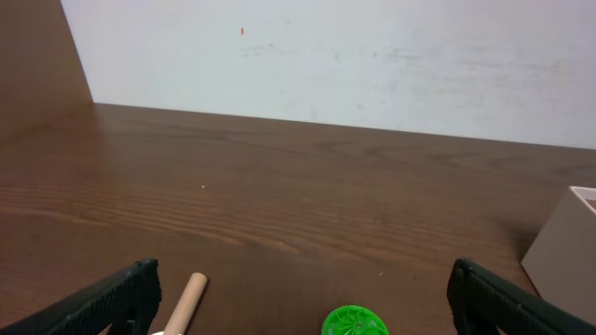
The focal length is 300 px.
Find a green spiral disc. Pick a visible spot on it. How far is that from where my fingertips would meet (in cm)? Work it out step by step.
Where the fingertips would meet: pixel (297, 275), depth ≈ 9.5 cm
Green spiral disc: pixel (350, 320), depth ≈ 23.3 cm
Ahead = object depth - fingertip depth = 23.3 - 9.5 = 13.8 cm
Right of the fingertips ≈ 4.0 cm
Down from the fingertips ≈ 8.4 cm
Straight-line distance = sqrt(ahead^2 + right^2 + down^2) = sqrt(13.8^2 + 4.0^2 + 8.4^2) = 16.6 cm
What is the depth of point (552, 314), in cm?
6.1
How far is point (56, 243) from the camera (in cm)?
31.7
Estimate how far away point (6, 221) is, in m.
0.34
